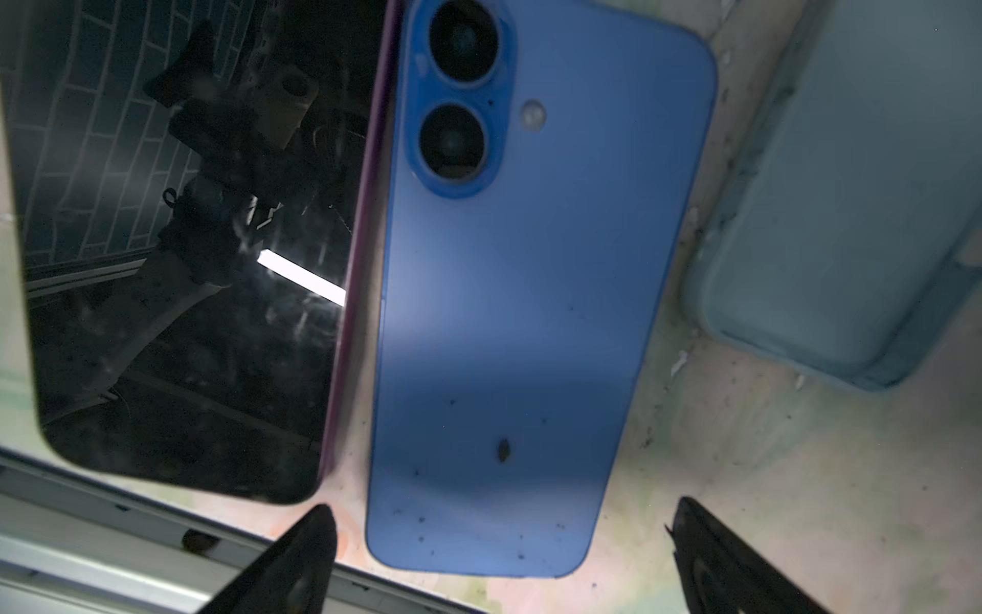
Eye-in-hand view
The in-plane displacement between the gripper axis and the gray case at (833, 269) amounts to 9.8 cm right and 5.5 cm up.
The approach-axis offset between the TCP and the gray case is 3.3 cm.
The blue phone lies at roughly 7.4 cm from the camera.
For a straight-on approach to the blue phone, shift the end effector 1.3 cm right and 9.4 cm up.
